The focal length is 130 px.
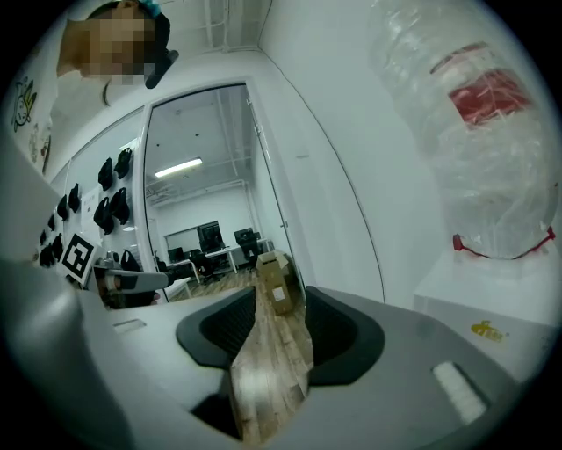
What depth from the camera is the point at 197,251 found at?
3.023 metres

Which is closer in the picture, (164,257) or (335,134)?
(335,134)

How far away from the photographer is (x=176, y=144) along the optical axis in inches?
91.44

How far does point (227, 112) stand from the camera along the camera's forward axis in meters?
2.082

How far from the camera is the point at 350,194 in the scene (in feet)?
1.945

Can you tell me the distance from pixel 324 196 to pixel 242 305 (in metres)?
0.820

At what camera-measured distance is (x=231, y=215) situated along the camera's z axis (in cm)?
383.5

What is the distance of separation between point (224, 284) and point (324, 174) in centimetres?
314.9

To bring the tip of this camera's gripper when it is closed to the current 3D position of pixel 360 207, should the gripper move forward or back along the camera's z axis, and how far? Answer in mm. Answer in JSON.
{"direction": "forward", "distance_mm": 452}

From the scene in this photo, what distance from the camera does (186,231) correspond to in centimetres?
354.1

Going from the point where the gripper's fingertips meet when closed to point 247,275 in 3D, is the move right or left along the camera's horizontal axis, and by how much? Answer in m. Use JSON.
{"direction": "left", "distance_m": 0.833}

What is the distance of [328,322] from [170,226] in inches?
191.29

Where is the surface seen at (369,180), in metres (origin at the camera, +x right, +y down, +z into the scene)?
(0.362, -0.167, 0.473)

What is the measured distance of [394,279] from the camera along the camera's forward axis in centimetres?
43.2

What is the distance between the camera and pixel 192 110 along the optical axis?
5.944 ft

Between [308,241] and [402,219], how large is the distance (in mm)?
502

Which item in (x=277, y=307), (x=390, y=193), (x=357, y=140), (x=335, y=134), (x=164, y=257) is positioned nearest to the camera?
(x=390, y=193)

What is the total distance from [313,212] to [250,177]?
11.432 feet

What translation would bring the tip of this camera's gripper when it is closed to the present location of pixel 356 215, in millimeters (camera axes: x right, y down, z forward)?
(374, -80, 483)

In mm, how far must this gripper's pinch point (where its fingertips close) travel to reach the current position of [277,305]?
1573

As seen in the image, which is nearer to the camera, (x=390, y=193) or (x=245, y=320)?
(x=245, y=320)

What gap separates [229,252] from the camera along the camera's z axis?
3.405m

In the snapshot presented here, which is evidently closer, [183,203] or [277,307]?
[277,307]

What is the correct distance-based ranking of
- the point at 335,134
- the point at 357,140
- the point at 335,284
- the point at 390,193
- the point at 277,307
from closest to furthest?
the point at 390,193, the point at 357,140, the point at 335,134, the point at 335,284, the point at 277,307

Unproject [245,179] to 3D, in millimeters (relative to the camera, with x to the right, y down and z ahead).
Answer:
(-1100, -1295, 3951)

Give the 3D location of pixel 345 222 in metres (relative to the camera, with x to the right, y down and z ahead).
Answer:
(0.352, 0.008, 0.681)

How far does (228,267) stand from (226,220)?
1390 millimetres
